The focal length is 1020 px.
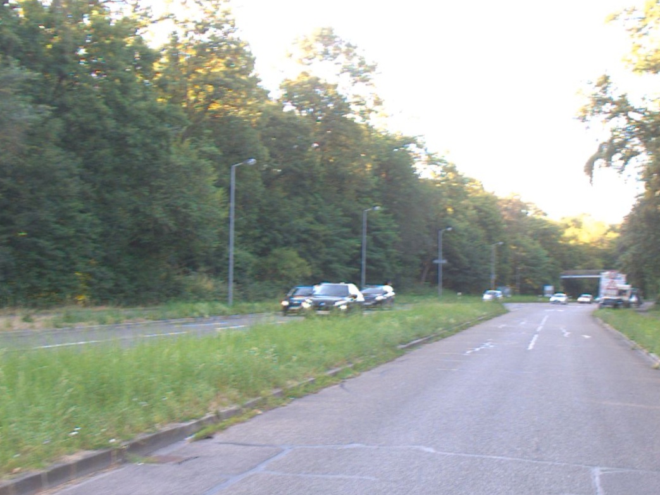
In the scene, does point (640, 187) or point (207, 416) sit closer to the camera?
point (207, 416)

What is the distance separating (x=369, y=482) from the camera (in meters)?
8.33

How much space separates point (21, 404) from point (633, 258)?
50.3 metres

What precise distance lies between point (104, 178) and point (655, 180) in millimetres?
28525

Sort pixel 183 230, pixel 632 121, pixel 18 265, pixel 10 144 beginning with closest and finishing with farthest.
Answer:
pixel 10 144, pixel 18 265, pixel 183 230, pixel 632 121

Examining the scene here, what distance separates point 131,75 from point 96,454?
129ft

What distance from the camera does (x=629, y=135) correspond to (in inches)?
2233

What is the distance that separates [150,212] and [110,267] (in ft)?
9.93

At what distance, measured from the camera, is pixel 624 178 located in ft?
199

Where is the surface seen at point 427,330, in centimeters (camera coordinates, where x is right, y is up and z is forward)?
(300, -245, 3171)

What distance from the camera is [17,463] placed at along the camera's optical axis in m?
7.60

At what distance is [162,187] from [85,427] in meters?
39.4

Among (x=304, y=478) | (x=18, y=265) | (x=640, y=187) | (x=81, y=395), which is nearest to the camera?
(x=304, y=478)

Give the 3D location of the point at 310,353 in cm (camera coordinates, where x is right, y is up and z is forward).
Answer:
(-35, -177, 1784)

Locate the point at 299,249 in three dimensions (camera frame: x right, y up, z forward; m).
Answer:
(-2.34, -0.11, 77.47)

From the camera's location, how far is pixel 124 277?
155 ft

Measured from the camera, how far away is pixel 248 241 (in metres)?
73.7

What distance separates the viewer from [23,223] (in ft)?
124

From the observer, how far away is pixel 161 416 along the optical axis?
34.1ft

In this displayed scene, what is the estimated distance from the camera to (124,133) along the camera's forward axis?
45.1m

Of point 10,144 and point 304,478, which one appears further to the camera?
point 10,144

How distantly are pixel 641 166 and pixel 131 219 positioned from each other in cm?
2630

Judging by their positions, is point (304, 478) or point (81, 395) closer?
point (304, 478)
